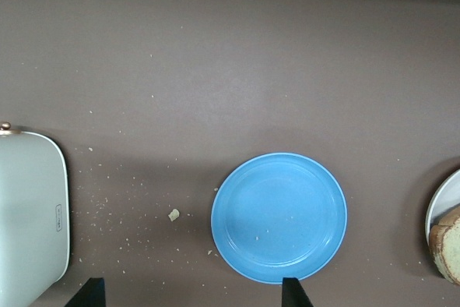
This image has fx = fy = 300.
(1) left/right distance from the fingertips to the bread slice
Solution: right: 34.0 centimeters
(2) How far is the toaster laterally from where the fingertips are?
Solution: left: 20.8 centimeters
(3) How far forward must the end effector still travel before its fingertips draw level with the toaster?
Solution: about 16.7 centimeters
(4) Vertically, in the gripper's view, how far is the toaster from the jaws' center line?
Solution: up: 4.2 centimeters
